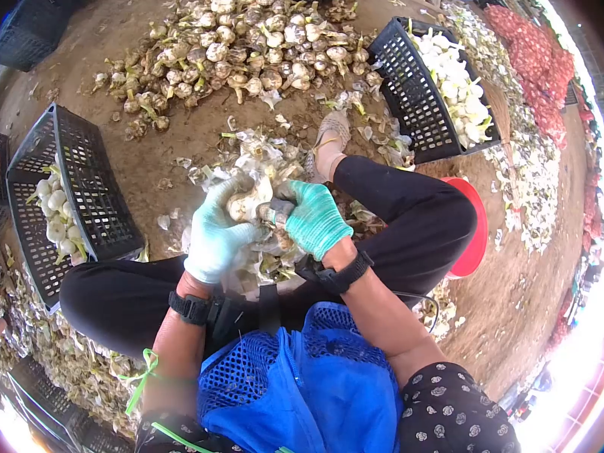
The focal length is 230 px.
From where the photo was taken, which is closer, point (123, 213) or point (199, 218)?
point (199, 218)

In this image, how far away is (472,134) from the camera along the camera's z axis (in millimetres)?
490

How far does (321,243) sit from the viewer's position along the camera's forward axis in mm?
240

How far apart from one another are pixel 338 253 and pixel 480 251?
0.538 meters

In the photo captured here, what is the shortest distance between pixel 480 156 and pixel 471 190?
21.74 inches

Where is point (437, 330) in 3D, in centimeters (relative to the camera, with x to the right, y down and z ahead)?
(57.8, 43.7, 78.5)

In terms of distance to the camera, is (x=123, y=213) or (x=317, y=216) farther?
(x=123, y=213)

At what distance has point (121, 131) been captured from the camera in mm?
482

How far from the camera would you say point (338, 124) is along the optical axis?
1.897 ft

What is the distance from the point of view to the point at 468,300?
89.5cm

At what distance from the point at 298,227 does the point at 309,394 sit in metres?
0.162

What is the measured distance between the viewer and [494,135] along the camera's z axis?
53.4 centimetres

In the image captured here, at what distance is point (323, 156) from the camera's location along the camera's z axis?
0.543 m

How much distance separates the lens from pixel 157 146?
0.518m

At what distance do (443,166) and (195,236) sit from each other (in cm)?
89.2

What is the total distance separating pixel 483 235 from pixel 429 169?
32.7cm

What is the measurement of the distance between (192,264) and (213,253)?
0.031 meters

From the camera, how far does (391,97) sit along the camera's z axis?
650 mm

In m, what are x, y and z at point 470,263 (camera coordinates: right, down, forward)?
(0.451, 0.098, 0.495)

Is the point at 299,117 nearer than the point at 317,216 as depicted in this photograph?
No

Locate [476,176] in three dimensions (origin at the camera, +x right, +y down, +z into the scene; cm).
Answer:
(81.1, -22.9, 83.2)
